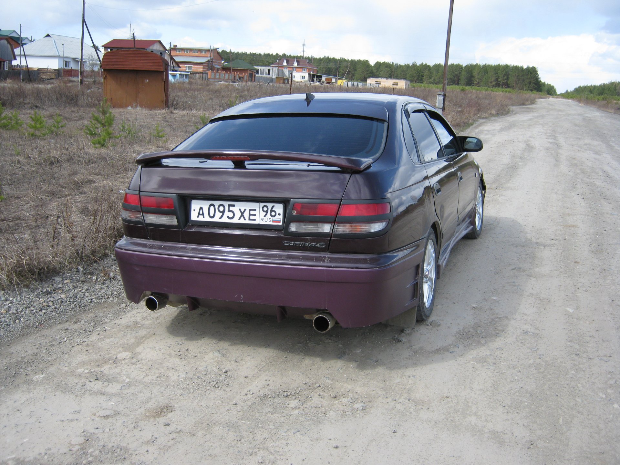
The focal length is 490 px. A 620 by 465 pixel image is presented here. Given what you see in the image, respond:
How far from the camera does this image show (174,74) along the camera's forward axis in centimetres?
7688

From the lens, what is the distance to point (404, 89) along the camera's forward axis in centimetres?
4247

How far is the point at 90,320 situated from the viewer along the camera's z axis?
12.1 feet

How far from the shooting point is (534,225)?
6316mm

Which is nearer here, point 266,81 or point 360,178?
point 360,178

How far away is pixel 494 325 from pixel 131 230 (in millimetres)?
2642

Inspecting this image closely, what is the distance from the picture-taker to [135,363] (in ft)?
10.1

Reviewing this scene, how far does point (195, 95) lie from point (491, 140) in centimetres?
2154

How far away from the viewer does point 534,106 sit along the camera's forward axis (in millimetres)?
35500

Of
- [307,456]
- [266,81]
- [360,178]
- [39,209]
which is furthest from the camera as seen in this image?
[266,81]

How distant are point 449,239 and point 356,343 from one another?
4.88ft

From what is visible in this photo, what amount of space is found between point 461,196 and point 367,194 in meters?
2.22

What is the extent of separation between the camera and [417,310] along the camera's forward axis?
339cm

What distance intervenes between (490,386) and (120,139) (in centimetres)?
1182

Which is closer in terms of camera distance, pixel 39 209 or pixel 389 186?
pixel 389 186

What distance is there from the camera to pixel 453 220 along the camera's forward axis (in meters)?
4.30

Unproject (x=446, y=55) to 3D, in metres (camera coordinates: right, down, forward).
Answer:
(6.60, -8.59, 23.67)

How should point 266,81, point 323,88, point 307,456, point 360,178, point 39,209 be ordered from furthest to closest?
point 266,81, point 323,88, point 39,209, point 360,178, point 307,456

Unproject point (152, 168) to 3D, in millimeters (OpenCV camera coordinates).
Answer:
(-988, -403, 3078)

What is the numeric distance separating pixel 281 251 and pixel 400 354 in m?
1.09

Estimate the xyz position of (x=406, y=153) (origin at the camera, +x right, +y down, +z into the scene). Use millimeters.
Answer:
(634, -523, 3227)

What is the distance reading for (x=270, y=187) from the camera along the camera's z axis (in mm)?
2754
